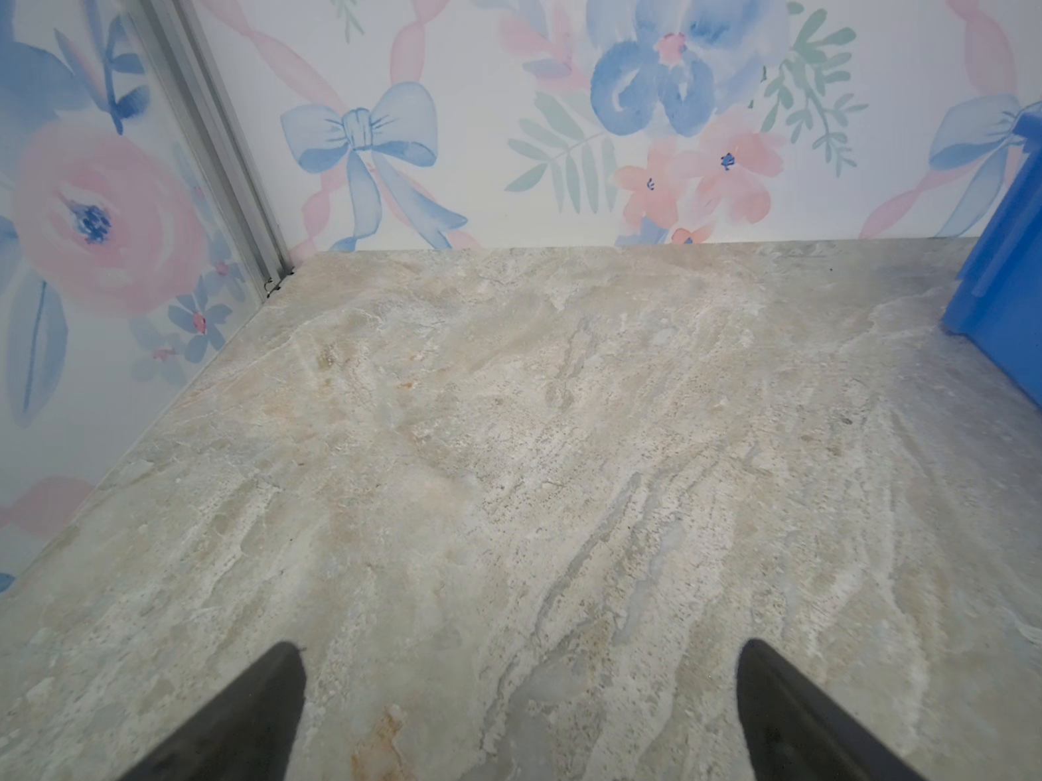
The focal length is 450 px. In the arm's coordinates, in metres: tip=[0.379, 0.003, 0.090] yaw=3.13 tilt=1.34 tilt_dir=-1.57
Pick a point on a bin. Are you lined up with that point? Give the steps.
Bin: at (1037, 302)
Where the gripper would land if lowered vertically: (542, 762)
Error right in the picture ≈ 0.270 m
Error up in the picture ≈ 0.170 m
Picture right, in the arm's axes = (cos(yaw), sin(yaw)) = (cos(3.13), sin(3.13)) = (-1.000, 0.012)
Picture up, in the arm's axes = (-sin(yaw), cos(yaw)) = (-0.012, -1.000)
Move = error right × picture right + error up × picture up = 0.270 × (-1.000, 0.012) + 0.170 × (-0.012, -1.000) = (-0.272, -0.167) m
New position = tip + move = (0.379, 0.003) + (-0.272, -0.167) = (0.107, -0.164) m
Length of the move = √((-0.272)² + (-0.167)²) = 0.319 m
Lined up (within 0.02 m)? 0.319 ≥ 0.02, so no
